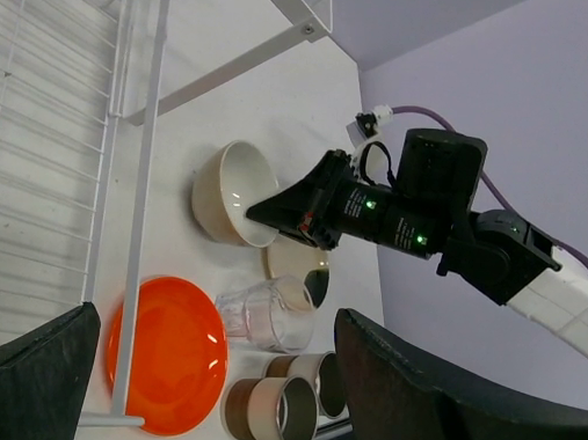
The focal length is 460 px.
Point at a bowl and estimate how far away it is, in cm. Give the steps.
Location: (236, 180)
Opposite edges: (234, 141), (234, 243)
Size in pixels = 243 - 141 = 102 px
Physical size ≈ 11.3 cm
Distance = focal length * physical size / size in pixels = 460 * 11.3 / 102 = 51.0 cm
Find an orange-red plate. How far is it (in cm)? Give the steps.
Location: (179, 367)
Opposite edges: (172, 434), (188, 282)
Size in pixels = sqrt((188 - 172)^2 + (434 - 282)^2) = 153 px
Physical size ≈ 14.9 cm
Distance = focal length * physical size / size in pixels = 460 * 14.9 / 153 = 44.8 cm
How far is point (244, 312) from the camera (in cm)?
47.9
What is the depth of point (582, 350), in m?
0.39
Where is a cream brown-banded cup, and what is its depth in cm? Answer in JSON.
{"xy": [269, 411], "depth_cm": 45.2}
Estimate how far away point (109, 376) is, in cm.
39.7
